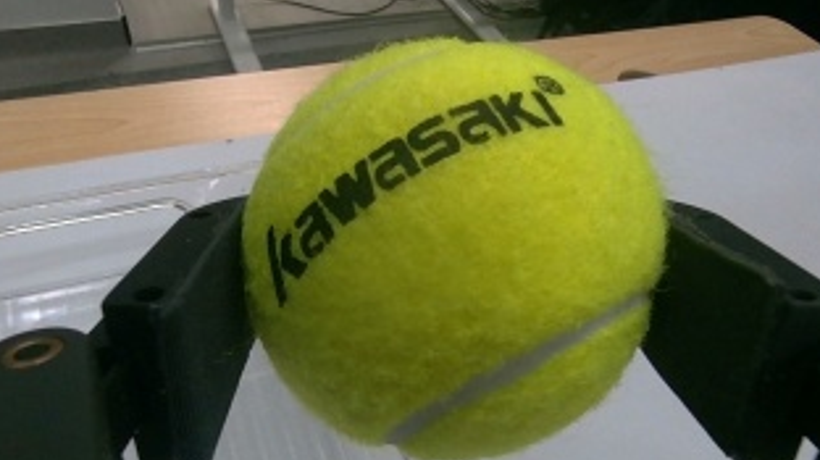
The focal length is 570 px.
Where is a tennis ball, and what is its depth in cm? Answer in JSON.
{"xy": [455, 227], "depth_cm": 6.0}
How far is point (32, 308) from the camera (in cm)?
24.1
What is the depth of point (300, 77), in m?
0.423
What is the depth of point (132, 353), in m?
0.073
